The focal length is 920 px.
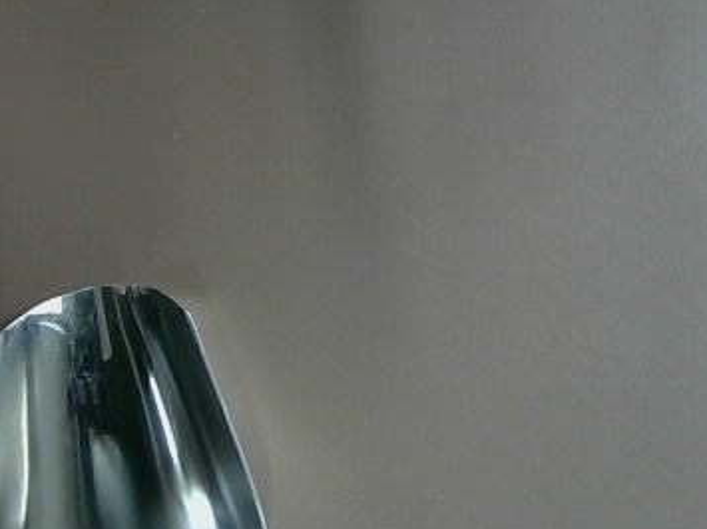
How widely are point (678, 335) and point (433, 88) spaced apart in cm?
12.4

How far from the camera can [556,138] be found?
330 mm

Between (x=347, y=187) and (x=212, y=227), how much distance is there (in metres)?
0.050

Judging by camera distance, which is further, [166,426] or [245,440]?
[245,440]

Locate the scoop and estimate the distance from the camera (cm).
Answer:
[118, 518], 30.1 cm

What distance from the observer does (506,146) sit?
12.96 inches

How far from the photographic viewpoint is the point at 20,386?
30.2cm

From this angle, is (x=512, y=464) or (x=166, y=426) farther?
(x=512, y=464)

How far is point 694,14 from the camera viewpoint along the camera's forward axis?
0.330 meters

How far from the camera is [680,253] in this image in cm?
33.3

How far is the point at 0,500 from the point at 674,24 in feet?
0.924

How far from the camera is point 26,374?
0.993 ft

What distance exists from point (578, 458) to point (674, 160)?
0.367ft

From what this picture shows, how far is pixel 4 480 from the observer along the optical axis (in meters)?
0.297

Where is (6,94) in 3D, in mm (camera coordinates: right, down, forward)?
(-122, -60, 321)

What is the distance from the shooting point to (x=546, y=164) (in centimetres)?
33.0

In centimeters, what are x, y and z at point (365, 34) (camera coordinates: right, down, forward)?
(0.4, -8.1, 32.5)
